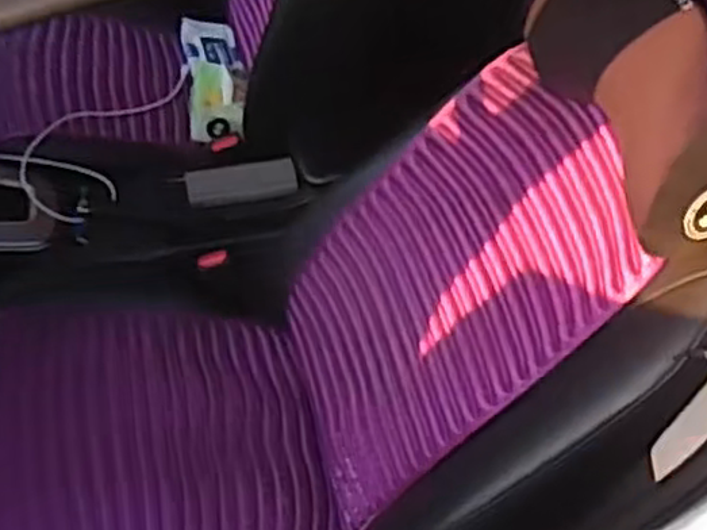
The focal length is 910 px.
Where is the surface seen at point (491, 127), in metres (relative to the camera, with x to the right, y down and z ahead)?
(0.153, -0.152, 1.027)

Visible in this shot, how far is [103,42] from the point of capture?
1.566 m

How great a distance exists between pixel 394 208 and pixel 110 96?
619mm

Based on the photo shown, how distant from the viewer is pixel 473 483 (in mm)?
900

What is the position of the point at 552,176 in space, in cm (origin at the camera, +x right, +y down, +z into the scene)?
(20.7, -9.2, 96.5)

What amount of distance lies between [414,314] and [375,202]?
156 mm

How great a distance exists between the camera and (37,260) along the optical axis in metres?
1.191

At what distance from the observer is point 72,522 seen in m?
0.985

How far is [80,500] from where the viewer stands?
3.310ft

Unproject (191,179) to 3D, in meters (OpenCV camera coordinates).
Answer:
(-0.235, -0.123, 1.311)

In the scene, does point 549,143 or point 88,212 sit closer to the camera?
point 549,143

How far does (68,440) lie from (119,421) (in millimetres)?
70

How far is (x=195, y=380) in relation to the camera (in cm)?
117.4

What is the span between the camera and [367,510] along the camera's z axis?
1037 mm

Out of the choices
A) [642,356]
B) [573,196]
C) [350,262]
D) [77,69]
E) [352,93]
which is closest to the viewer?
[642,356]

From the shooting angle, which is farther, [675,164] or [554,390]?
[554,390]

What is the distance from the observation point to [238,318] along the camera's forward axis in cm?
125.5

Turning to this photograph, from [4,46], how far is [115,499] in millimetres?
809

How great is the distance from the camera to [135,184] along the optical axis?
133.2 cm

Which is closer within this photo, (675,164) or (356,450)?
(675,164)

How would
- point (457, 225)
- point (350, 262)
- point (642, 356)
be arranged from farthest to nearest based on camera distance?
point (350, 262)
point (457, 225)
point (642, 356)

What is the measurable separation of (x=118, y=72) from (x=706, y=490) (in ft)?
3.936

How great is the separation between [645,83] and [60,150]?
88.2 cm
